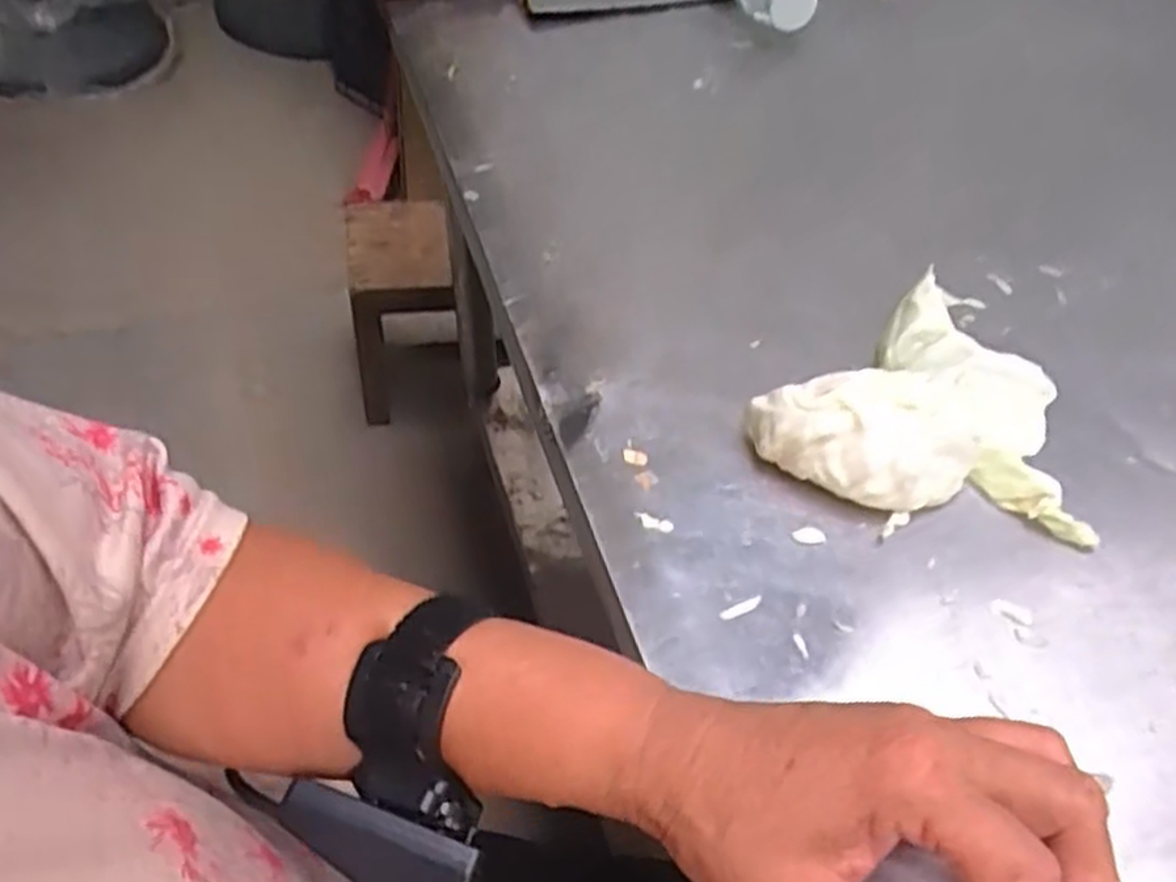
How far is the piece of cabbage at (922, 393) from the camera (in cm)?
41.4
